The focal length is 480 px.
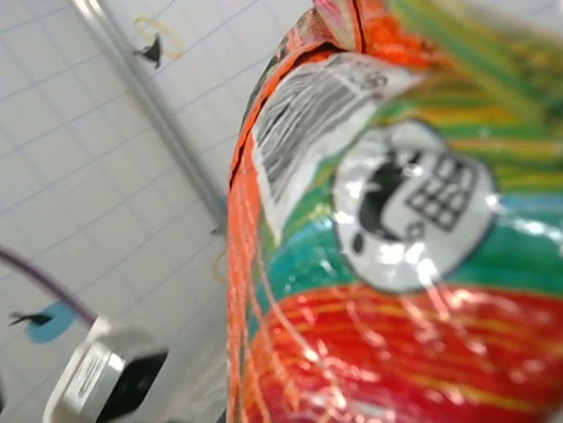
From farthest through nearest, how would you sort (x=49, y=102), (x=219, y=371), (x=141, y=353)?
(x=49, y=102), (x=219, y=371), (x=141, y=353)

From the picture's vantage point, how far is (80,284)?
809 mm

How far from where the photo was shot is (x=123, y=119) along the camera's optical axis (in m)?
0.90

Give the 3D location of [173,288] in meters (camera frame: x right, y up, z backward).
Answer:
(-0.206, -0.148, -0.922)

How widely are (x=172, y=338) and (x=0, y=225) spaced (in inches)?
13.95

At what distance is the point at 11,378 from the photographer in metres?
0.72

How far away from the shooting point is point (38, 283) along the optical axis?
2.521 feet

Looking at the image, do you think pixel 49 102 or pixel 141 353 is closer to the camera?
pixel 141 353

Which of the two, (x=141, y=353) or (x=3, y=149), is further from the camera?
(x=3, y=149)

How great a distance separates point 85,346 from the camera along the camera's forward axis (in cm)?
24.5

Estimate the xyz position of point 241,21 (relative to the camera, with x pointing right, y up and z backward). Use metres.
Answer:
(-0.058, 0.277, -0.717)

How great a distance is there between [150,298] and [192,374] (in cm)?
17.4

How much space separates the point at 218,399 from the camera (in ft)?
2.26

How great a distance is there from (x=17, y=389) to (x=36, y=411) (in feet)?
0.15

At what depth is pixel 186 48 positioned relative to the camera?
2.678ft

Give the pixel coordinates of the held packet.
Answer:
(421, 308)

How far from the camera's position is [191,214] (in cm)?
96.9

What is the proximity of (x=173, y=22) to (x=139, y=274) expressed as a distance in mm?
439
